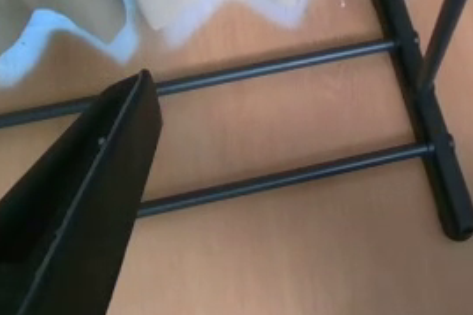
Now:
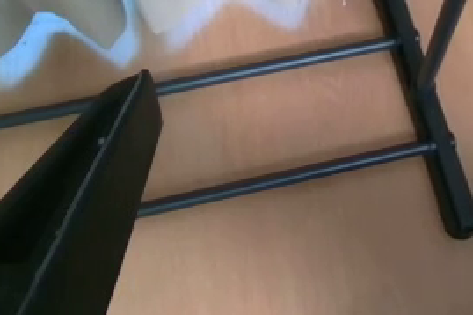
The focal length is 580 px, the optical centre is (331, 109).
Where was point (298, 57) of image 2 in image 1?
[297, 57]
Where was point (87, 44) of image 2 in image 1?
[87, 43]
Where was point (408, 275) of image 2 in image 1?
[407, 276]
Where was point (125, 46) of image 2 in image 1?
[125, 45]
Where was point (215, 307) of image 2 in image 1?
[213, 307]
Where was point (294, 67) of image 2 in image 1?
[293, 68]
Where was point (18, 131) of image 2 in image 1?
[17, 130]
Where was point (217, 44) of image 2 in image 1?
[216, 45]
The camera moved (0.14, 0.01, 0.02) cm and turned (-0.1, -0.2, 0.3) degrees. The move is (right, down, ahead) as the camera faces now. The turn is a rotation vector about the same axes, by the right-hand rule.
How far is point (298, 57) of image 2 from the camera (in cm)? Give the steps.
In image 1: (297, 57)
Lens distortion: small
Without the rotation = (297, 57) rotated by (0.1, 0.2, -0.3) degrees = (299, 56)
Disparity in x = 299 - 298 = 1 px, too small to triangulate
Depth ≈ 81.9 cm
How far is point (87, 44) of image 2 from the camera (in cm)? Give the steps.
In image 1: (87, 43)
Lens distortion: small
Without the rotation = (87, 43) rotated by (0.1, 0.2, -0.3) degrees = (89, 43)
Disparity in x = 89 - 87 = 2 px, too small to triangulate
Depth ≈ 84.3 cm
